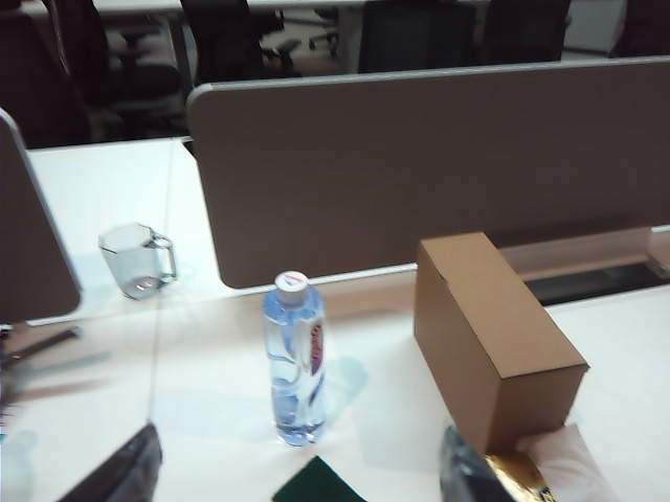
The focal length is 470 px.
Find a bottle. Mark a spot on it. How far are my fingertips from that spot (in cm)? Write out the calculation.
Where the fingertips would meet: pixel (297, 442), depth ≈ 9.5 cm
Bottle: pixel (294, 305), depth ≈ 46.5 cm
Forward = object depth − fingertip depth = 46.5 − 9.5 = 37.0 cm
Right of the fingertips ≈ -3.9 cm
Down from the fingertips ≈ 1.5 cm
Distance = √(forward² + right² + down²) = √(37.0² + (-3.9)² + 1.5²) = 37.2 cm
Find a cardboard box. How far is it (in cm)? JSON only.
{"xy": [508, 371], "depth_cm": 45.1}
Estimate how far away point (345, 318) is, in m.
0.76
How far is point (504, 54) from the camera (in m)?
2.45
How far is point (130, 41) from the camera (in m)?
3.23
